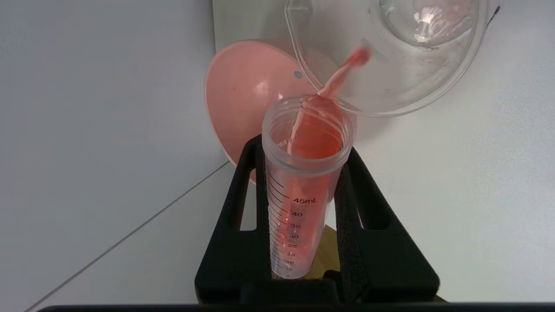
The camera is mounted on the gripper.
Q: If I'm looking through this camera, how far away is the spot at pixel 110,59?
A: approx. 24.4cm
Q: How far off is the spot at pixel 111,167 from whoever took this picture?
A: approx. 29.3cm
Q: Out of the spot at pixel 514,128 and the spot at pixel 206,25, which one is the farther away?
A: the spot at pixel 206,25
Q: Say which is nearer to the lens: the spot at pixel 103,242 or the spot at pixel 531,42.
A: the spot at pixel 531,42
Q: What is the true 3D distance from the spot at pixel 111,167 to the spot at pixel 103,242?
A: approx. 10.2cm
